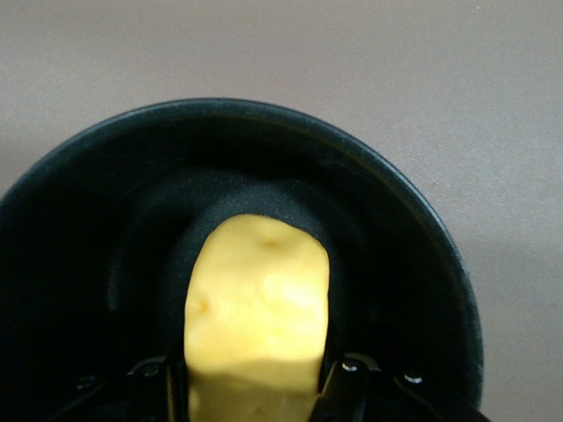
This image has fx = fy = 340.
Q: Quick one: depth of the potato located at column 256, row 311, in centimeters? Reply in plain English.
A: Somewhere near 12.0 centimeters.
Q: camera to the spot at column 347, row 373 distance pls
I need it in centimeters. Reply in plain English.
A: 11.1 centimeters or so.
Q: In this picture, how far from the camera is the spot at column 38, row 281, in centimeters? Reply in plain English.
A: I'd say 14.2 centimeters.
Q: What's the front-to-back distance from the spot at column 197, row 324 to the spot at column 221, row 18, relative to the camera, in centimeters? Reply in plain English.
A: 7.2 centimeters.
